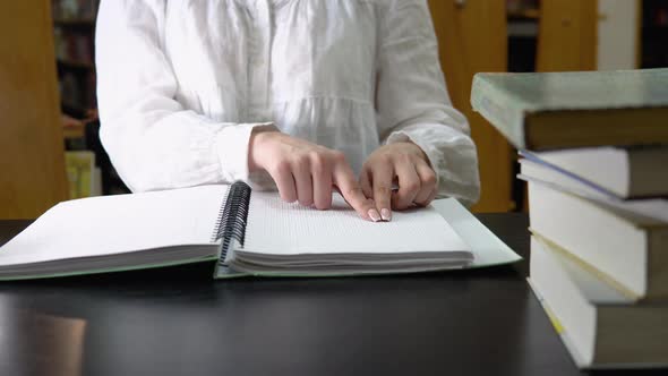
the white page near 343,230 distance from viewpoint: 42.2 inches
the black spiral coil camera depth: 43.0 inches
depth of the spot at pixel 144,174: 57.9 inches
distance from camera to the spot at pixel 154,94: 58.5 inches
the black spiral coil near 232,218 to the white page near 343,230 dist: 4.6 inches
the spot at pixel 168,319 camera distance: 36.2 inches
